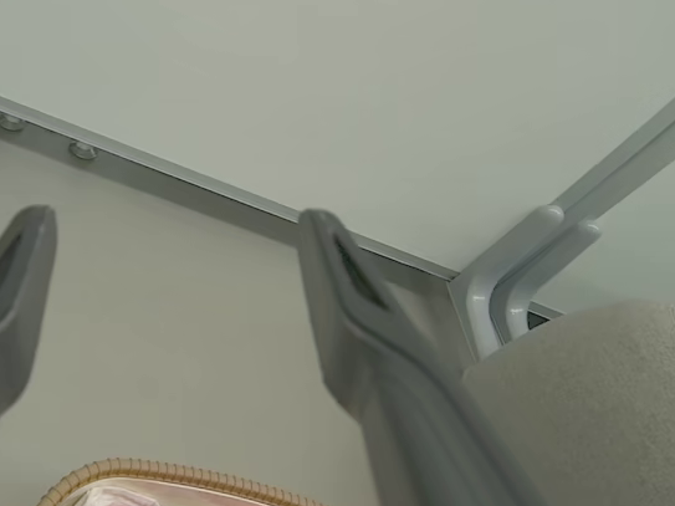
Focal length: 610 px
(1) Which has the larger depth value, the spot at pixel (652,113) or the spot at pixel (170,106)?
Solution: the spot at pixel (652,113)
(2) What is the distance between the spot at pixel (170,300) and the spot at pixel (674,37), measured point to point?
Solution: 59.1 cm
(3) Estimate the true distance between the spot at pixel (233,110) and the spot at pixel (652,113).
Solution: 46.6 cm
(4) How far away does the spot at pixel (220,316) sit from the point where this was shot?
Solution: 72.5 cm
(5) What is the direct line distance between the spot at pixel (220,316) and the spot at pixel (170,106)?
Solution: 25.5 cm
(6) does the spot at pixel (296,417) sit further than 200 cm away from the lens
Write 1 for yes and 0 for no.
Solution: 0
(7) depth of the spot at pixel (674,37)
Solution: 70.3 cm
